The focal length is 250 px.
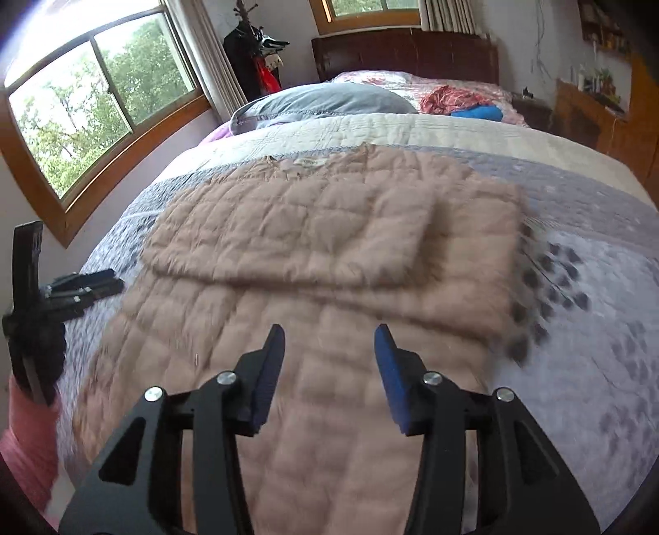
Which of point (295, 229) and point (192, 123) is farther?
point (192, 123)

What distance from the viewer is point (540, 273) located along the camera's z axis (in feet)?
0.631

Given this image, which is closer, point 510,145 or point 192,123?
point 510,145

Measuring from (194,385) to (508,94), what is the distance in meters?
2.514

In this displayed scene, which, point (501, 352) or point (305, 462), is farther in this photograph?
point (501, 352)

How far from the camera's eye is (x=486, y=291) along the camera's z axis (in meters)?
0.177

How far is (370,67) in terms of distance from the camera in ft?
5.785

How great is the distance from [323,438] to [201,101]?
209.1 cm

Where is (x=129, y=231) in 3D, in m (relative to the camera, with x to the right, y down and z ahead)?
(-0.488, -0.100, 0.466)

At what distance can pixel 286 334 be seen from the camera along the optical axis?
20.8 cm

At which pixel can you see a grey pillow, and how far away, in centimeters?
(321,105), 75.3 centimeters

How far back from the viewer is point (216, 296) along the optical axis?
0.255 metres

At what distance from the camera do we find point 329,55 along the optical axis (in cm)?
176.5

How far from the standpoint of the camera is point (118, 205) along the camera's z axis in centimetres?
103.0

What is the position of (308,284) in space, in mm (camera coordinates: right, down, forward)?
(-20, 12, 229)

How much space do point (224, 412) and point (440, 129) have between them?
53.7 centimetres

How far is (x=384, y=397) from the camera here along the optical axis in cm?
15.9

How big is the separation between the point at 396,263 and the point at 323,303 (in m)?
0.073
